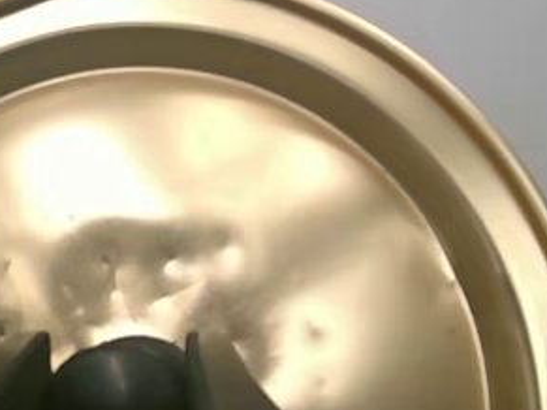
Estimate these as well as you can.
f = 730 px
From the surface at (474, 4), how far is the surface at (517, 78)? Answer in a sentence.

They're about 2.2 in apart.

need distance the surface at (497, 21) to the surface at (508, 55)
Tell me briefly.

roughly 0.9 in

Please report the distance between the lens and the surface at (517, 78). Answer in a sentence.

It's about 19.1 in away.

